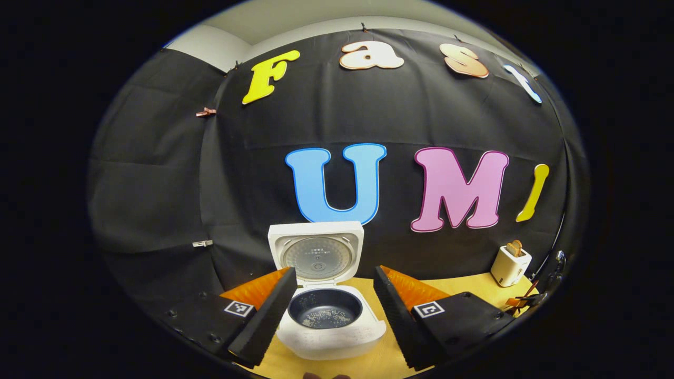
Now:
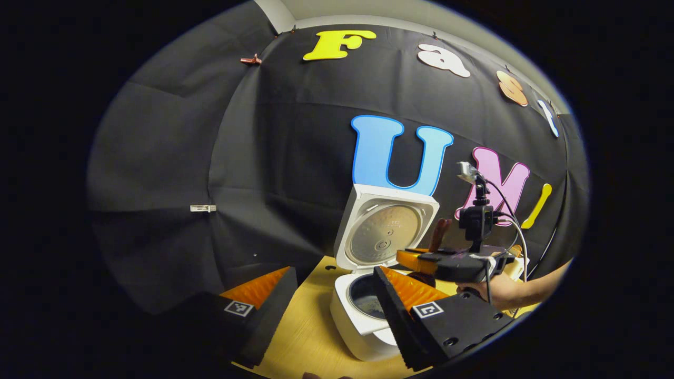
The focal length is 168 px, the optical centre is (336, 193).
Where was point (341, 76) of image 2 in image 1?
[272, 113]
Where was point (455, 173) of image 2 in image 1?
[400, 185]
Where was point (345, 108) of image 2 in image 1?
[279, 147]
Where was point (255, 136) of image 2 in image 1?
[226, 182]
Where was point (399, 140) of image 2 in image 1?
[329, 167]
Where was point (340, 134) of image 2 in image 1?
[281, 173]
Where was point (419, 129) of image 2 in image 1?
[345, 150]
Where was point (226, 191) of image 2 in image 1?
[217, 229]
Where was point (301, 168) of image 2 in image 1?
[263, 204]
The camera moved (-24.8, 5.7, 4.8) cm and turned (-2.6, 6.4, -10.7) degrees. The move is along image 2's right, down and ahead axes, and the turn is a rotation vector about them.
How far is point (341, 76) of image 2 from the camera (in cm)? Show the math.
In image 1: (272, 113)
Lens distortion: too large to triangulate
Depth ≈ 44.5 cm
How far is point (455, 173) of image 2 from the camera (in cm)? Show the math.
In image 1: (400, 185)
Lens distortion: too large to triangulate
Depth ≈ 44.0 cm
